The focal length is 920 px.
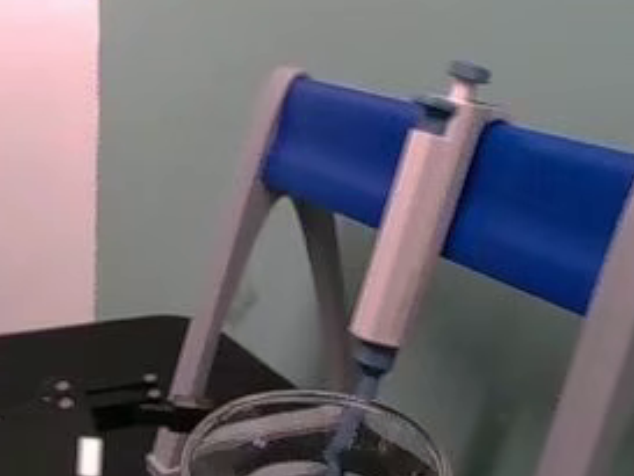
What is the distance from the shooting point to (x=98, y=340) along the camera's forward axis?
0.805m

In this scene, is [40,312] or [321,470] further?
[40,312]

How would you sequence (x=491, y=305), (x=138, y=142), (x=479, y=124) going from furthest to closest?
1. (x=138, y=142)
2. (x=491, y=305)
3. (x=479, y=124)

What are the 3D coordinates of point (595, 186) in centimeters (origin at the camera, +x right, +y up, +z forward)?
(11.4, 2.1, 38.1)

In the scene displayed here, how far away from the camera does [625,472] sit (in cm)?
49.9

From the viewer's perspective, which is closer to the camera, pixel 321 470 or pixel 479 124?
pixel 321 470

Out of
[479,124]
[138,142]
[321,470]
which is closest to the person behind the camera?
[321,470]

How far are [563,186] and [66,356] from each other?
1.664 feet

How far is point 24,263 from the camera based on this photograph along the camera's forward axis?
42.18 inches

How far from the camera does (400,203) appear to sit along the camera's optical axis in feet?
1.402

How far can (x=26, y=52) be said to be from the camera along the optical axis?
99.9cm

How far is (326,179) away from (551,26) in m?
0.150

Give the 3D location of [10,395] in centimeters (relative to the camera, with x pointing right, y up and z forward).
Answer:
(-23.7, -12.2, 69.5)

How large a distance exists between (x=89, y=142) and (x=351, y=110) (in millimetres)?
629

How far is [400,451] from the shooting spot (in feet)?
0.541

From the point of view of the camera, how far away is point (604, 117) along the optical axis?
1.598 feet

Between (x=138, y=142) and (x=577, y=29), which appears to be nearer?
(x=577, y=29)

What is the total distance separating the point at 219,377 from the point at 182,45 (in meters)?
0.326

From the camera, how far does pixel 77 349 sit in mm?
780

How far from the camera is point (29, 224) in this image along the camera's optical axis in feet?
3.472

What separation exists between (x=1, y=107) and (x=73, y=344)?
0.350 meters

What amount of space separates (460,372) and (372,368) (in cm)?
17.5

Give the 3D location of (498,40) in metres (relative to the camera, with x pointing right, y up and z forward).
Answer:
(0.106, 0.116, 0.542)
